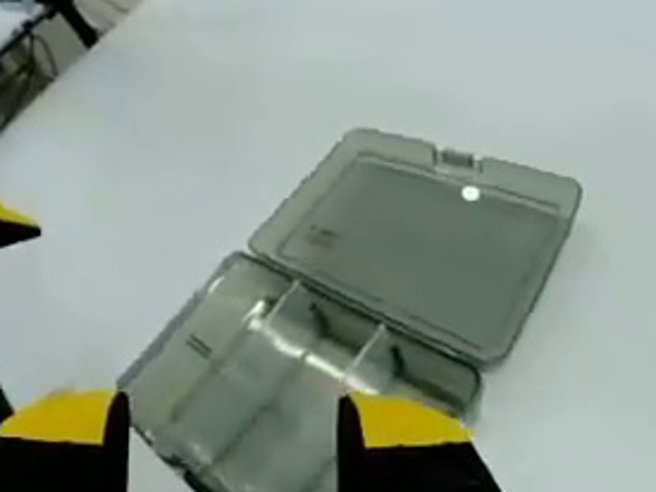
> Straight-line distance, pixel [545, 151] to pixel [561, 58] (centimetres)?
A straight line from pixel [545, 151] to pixel [561, 58] would be 10.1 cm long.
> Is the gap between the camera and pixel [494, 457] smaller than 9 cm? Reply YES or NO.
NO
> What distance is pixel [165, 230] from the camera at (centimetres)?
In camera coordinates, pixel [165, 230] has a depth of 39.3 cm.
> Pixel [561, 58] — depth (centimetres)?
The estimated depth of pixel [561, 58] from the camera is 35.1 cm.
